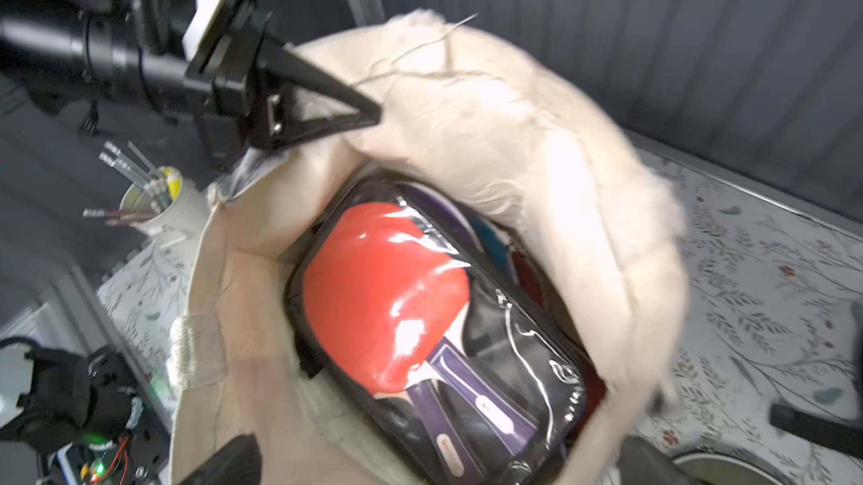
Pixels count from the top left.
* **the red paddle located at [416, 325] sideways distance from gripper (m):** left: 0.026
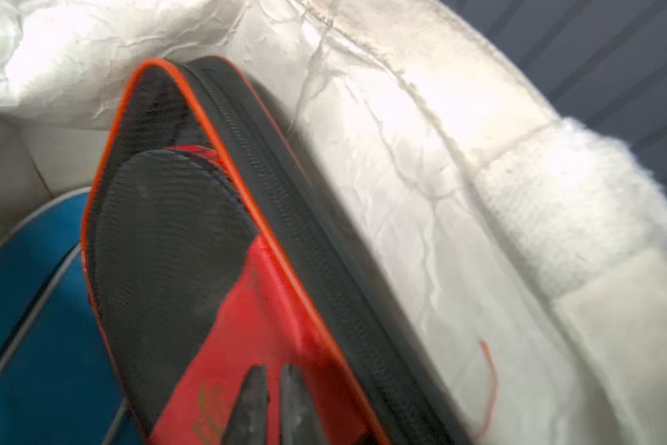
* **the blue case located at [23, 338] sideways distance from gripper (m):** left: 0.164
